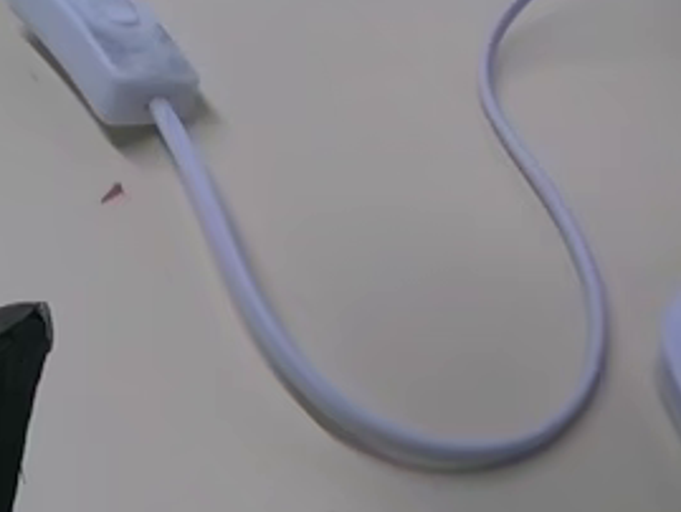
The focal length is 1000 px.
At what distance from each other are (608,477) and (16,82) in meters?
0.16

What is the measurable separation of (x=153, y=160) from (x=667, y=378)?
4.83 inches

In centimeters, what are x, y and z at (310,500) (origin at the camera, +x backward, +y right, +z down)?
(-17.9, -0.6, 4.4)

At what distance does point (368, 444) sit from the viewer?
0.19 metres

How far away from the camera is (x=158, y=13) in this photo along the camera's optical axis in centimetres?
26.7

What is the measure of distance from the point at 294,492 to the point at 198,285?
5.2 centimetres

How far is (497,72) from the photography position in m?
0.27

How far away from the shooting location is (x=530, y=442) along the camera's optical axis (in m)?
0.19

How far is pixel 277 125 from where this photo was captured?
244 millimetres

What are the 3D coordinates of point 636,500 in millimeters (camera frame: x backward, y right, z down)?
(-189, 55, 45)

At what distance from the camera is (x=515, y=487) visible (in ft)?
0.61

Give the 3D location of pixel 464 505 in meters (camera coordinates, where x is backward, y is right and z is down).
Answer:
(-0.183, 0.022, 0.045)

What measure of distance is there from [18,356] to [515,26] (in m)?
0.22

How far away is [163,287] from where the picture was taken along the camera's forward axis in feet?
0.68

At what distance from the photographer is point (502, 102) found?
0.848ft

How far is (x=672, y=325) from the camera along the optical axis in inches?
7.99

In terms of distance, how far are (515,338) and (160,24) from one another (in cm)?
11.2
